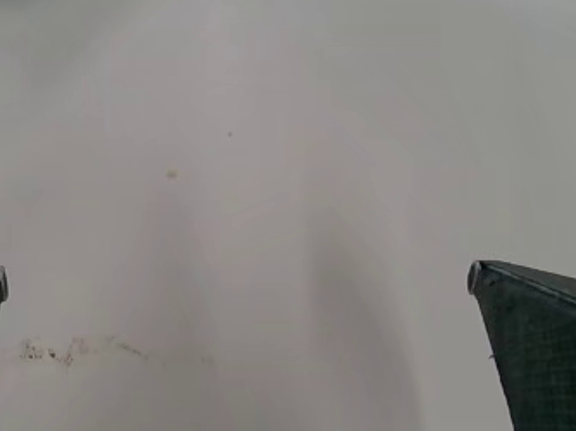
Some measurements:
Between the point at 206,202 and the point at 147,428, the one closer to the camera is the point at 147,428.
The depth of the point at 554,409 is 8.3 cm.
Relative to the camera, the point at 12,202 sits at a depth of 18.4 cm.
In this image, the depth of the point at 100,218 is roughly 18.2 cm.
